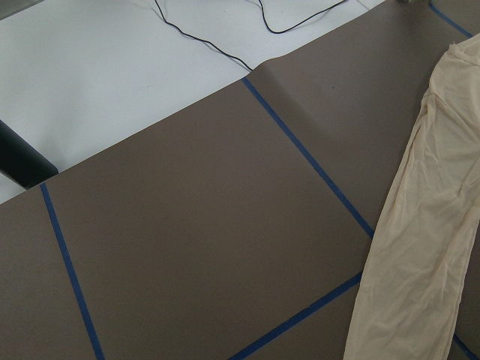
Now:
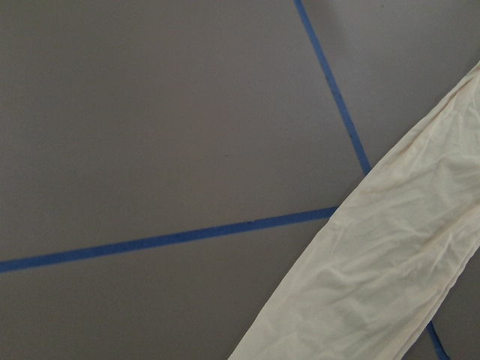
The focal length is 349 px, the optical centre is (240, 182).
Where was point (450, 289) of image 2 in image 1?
[459, 304]
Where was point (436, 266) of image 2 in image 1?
[444, 291]
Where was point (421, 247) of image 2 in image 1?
[429, 280]
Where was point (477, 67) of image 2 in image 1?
[421, 114]
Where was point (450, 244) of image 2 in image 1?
[448, 271]
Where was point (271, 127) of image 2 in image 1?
[291, 226]
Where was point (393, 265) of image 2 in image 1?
[415, 302]
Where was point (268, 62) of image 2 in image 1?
[268, 173]
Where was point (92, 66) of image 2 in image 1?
[145, 228]
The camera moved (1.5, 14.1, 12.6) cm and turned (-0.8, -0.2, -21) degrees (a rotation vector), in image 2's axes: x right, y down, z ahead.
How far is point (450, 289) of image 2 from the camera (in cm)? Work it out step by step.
Match in image 1: (459, 304)
Lens distortion: small
Corrected for the turn = (459, 304) rotated by (0.8, 0.2, 21) degrees = (402, 369)
Parallax in y = 369 - 289 = 80 px
Pixels from centre = 369 - 182 = 187 px
Depth = (focal length * move down - pixels from centre * move ahead) / parallax = (349 * 14.1 - 187 * 12.6) / 80 = (4920.9 - 2356.2) / 80 = 2564.7 / 80 = 32.1 cm
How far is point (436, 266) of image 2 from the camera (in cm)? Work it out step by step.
Match in image 1: (444, 291)
Lens distortion: small
Corrected for the turn = (444, 291) rotated by (0.8, 0.2, 21) degrees = (393, 352)
Parallax in y = 352 - 266 = 86 px
Pixels from centre = 352 - 182 = 170 px
Depth = (focal length * move down - pixels from centre * move ahead) / parallax = (349 * 14.1 - 170 * 12.6) / 86 = (4920.9 - 2142) / 86 = 2778.9 / 86 = 32.3 cm
